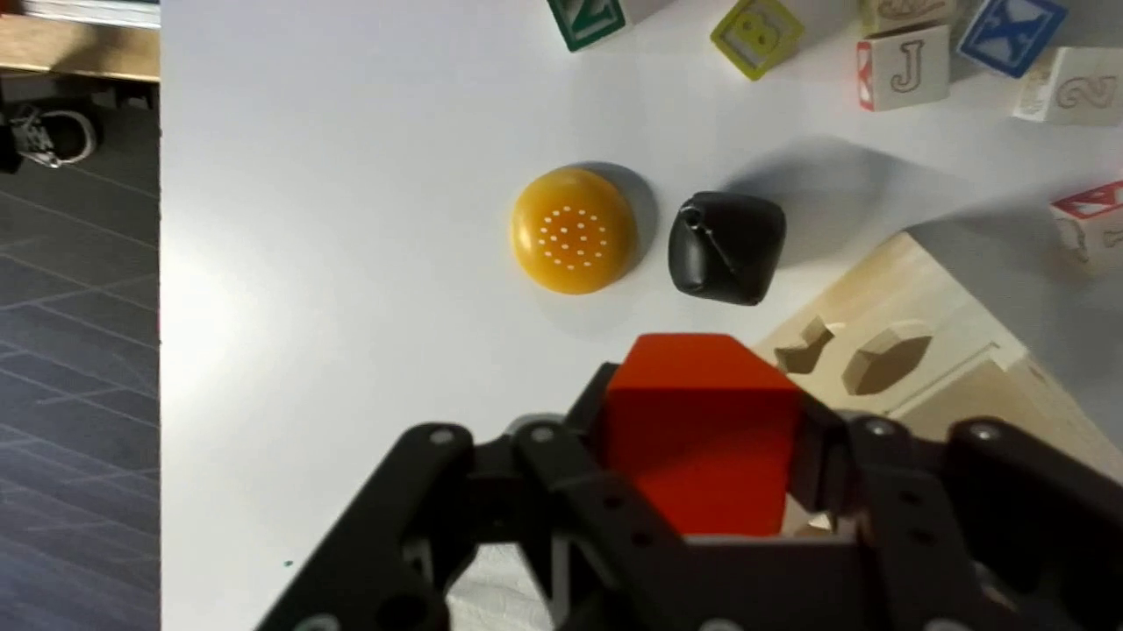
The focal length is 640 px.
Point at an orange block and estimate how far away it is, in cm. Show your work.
Pixel: (699, 421)
Endpoints: (602, 418), (792, 450)
Size in pixels = sqrt((792 - 602)^2 + (450 - 418)^2) = 193 px
True size: about 4.2 cm
Depth = focal length * true size / size in pixels = 640 * 4.2 / 193 = 13.9 cm
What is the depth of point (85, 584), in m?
2.139
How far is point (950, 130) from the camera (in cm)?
31.3
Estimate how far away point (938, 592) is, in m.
0.075
